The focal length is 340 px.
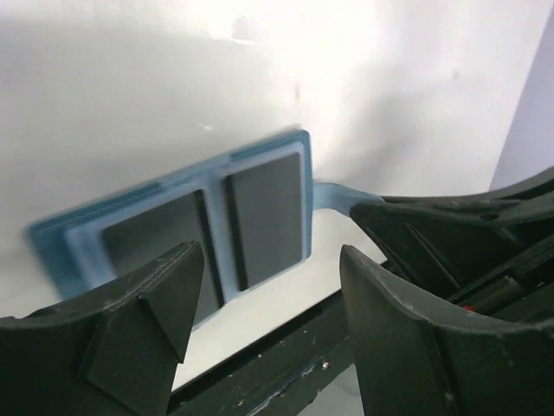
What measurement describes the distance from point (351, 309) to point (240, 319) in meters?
0.147

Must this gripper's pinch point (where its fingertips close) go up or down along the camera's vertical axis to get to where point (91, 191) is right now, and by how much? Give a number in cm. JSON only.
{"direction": "up", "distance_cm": 2.5}

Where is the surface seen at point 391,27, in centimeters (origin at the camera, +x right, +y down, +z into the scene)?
(8.3, -13.7, 25.0)

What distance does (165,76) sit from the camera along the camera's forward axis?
0.152 meters

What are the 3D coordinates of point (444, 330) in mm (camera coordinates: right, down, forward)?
(26, 19, 54)

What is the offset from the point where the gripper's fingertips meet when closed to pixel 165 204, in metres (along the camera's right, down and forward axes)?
(-0.052, -0.019, 0.018)

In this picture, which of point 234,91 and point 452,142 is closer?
point 234,91

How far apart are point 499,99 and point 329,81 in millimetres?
373

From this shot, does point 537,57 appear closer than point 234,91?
No

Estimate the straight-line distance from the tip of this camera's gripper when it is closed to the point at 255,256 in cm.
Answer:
7.8

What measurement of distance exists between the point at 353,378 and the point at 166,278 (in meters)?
0.448

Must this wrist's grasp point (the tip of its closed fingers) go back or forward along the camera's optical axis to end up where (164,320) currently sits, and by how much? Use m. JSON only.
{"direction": "back", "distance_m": 0.046}

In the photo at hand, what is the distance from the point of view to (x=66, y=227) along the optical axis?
0.144m

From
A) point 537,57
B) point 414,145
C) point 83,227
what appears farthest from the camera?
point 537,57

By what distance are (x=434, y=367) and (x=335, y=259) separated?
0.259m

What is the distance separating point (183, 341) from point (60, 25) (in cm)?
12.3

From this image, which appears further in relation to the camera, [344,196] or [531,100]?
[531,100]

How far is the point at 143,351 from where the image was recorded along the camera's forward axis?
88mm

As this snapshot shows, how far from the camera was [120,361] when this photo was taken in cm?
7.6

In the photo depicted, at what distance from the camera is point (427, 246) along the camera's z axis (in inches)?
8.08

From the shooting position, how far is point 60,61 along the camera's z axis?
0.407 ft

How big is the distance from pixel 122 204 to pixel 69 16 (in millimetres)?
76

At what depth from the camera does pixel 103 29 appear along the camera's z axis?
12.9 cm

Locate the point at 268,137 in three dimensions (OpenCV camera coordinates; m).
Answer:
(-0.007, -0.045, 0.207)

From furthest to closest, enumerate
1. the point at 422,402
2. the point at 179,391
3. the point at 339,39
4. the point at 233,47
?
the point at 179,391 → the point at 339,39 → the point at 233,47 → the point at 422,402

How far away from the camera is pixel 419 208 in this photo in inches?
8.08

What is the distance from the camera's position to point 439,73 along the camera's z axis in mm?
324
